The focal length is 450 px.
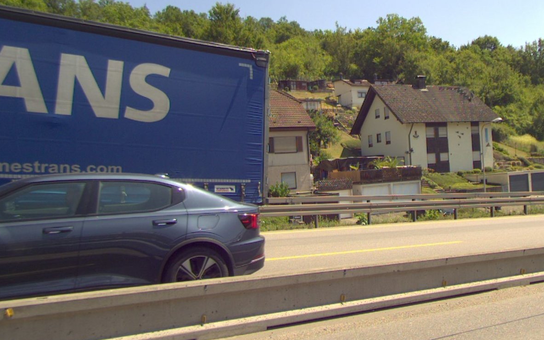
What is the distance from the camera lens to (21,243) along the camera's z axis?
175 inches

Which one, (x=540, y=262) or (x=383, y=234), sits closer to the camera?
(x=540, y=262)

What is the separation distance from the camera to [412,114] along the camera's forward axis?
47.2 m

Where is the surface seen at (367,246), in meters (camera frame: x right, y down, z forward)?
(1.96, 1.50, 9.08)

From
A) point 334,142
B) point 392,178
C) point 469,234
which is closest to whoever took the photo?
point 469,234

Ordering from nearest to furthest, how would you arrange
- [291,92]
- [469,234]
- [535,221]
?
[291,92]
[469,234]
[535,221]

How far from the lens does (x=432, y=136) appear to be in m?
48.4

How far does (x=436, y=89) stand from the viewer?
175 feet

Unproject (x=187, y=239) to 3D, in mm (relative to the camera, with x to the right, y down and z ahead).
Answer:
(-898, 730, 5056)

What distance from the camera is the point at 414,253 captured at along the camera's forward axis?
8.17 meters

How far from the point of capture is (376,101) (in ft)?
172

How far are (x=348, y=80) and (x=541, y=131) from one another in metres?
35.4

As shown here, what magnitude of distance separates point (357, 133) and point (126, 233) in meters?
54.5

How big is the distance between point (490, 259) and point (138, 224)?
444 centimetres

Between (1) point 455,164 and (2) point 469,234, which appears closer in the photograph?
(2) point 469,234

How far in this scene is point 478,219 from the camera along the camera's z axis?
1405 centimetres

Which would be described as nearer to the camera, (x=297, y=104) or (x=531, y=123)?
(x=297, y=104)

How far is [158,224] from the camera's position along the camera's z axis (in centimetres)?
493

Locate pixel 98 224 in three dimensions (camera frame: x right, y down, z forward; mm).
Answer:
(-1702, 523, 4744)

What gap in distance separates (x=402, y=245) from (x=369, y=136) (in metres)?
46.5

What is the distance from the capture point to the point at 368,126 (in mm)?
54185

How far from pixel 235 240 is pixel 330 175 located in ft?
101

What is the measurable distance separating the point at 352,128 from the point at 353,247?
162 ft
